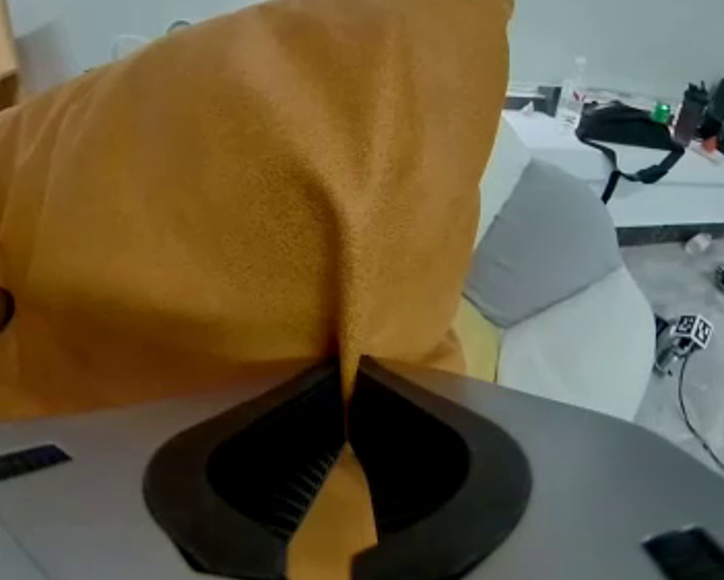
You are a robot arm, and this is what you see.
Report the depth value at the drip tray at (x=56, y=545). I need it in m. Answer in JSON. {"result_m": null}
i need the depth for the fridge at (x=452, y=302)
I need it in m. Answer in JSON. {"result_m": null}
